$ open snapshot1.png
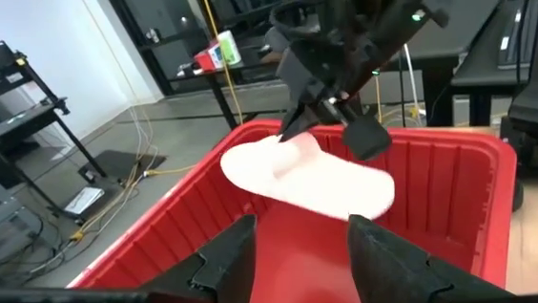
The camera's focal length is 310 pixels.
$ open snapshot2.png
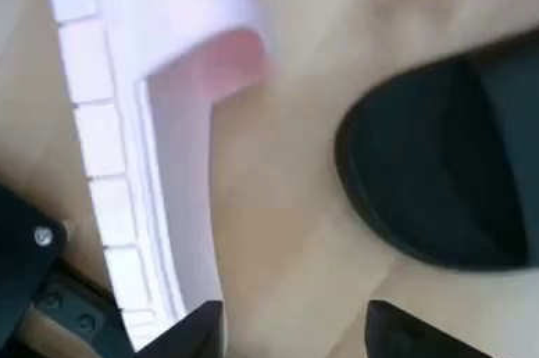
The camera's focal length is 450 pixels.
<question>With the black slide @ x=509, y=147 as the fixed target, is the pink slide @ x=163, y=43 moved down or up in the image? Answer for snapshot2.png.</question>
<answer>down</answer>
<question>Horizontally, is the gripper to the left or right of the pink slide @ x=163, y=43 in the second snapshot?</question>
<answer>right</answer>
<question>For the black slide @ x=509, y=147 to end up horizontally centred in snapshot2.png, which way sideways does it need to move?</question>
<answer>left</answer>
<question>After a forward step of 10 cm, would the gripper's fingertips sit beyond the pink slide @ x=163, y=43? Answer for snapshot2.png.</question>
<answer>Yes</answer>
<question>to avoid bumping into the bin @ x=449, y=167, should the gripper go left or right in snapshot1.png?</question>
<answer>left</answer>
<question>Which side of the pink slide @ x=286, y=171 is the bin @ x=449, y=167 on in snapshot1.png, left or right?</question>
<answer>right</answer>
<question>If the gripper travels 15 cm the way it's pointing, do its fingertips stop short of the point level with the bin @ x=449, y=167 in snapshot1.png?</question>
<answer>Yes</answer>
